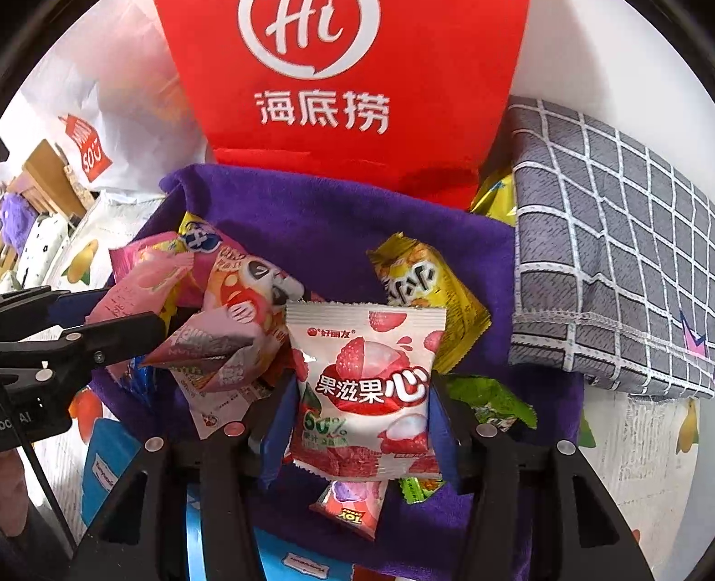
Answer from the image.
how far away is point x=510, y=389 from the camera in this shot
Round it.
14 cm
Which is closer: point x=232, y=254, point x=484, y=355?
point x=232, y=254
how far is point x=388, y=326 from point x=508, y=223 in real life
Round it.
13 cm
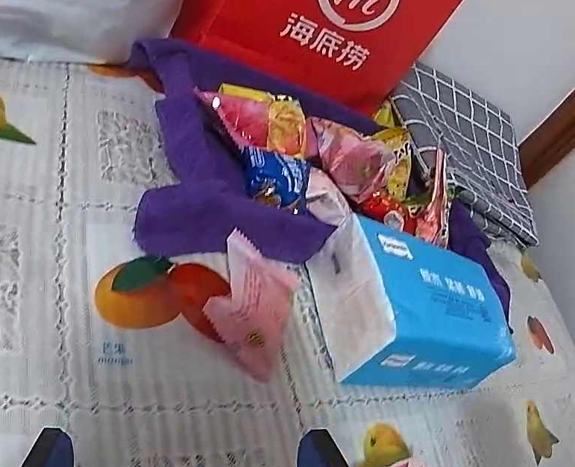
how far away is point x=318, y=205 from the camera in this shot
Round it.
35 cm
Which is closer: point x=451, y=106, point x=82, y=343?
point x=82, y=343
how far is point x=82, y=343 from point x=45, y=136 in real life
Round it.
15 cm
